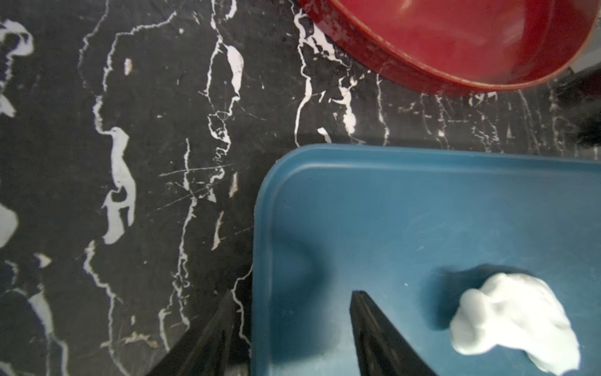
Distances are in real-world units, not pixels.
Work out how far point column 268, row 352 is from point column 239, row 124. Reply in plain English.
Answer: Point column 239, row 124 lies at a distance from point column 268, row 352 of about 111 mm.
Say how far point column 474, row 253 is from point column 102, row 329. Reply in plain English.
Answer: distance from point column 474, row 253 to point column 102, row 329 is roughly 204 mm
Need to know the nearer one: point column 474, row 253 or point column 115, row 335. Reply in plain English.
Answer: The nearer to the camera, of point column 474, row 253 and point column 115, row 335, is point column 115, row 335.
Is point column 268, row 352 more than 200 mm from where the picture was taken?
Answer: no
From the camera's point of view, which is nearer: point column 102, row 329 or point column 501, row 179? Reply in plain English.
Answer: The nearer to the camera, of point column 102, row 329 and point column 501, row 179, is point column 102, row 329.
